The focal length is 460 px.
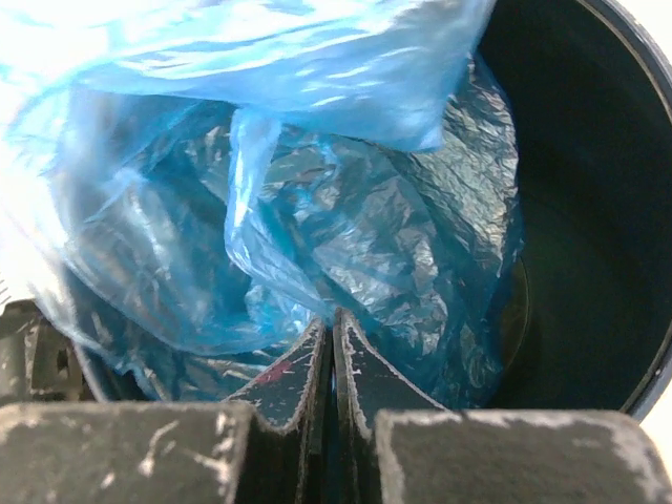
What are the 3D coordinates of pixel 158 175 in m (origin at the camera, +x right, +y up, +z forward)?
(-0.064, 0.027, 0.164)

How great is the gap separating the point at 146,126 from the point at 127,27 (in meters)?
0.038

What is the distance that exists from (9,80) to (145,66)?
4.2 centimetres

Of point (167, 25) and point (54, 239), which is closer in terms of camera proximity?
point (167, 25)

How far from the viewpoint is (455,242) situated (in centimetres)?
19.2

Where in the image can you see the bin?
(635, 210)

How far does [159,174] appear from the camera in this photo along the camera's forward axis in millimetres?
164

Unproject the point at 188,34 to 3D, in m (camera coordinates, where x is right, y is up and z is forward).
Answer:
(-0.039, 0.057, 0.120)

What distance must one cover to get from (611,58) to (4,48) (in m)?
0.192

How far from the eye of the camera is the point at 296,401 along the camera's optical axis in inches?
3.01

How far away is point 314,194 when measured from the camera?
0.174 m

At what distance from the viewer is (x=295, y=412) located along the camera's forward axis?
0.071m

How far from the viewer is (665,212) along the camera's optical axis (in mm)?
151

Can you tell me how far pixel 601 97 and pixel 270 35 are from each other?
13.2 cm

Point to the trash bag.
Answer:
(320,210)

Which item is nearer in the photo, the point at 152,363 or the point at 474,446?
the point at 474,446

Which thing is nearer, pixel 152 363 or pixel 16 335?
pixel 152 363

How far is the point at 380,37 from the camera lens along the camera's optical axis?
123 millimetres

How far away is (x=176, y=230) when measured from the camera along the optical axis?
0.542 feet
